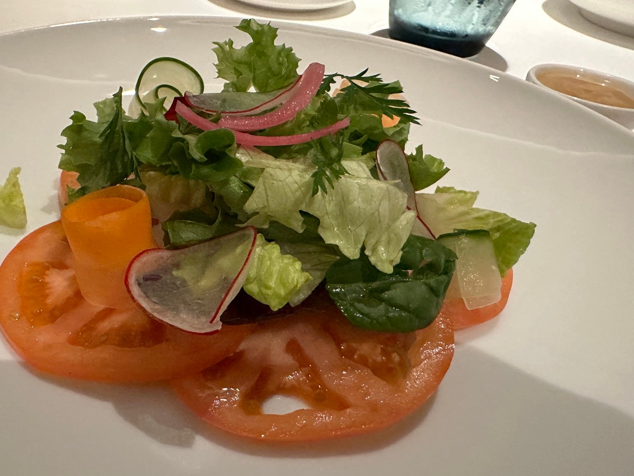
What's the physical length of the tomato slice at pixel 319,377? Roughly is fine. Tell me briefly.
My estimate is 72 mm.

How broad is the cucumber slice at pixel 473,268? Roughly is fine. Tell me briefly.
Roughly 12 mm.

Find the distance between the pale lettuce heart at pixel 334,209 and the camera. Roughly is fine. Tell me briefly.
I'd say 184 mm.

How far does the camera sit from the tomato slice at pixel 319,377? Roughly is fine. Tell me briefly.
Its depth is about 180 mm.

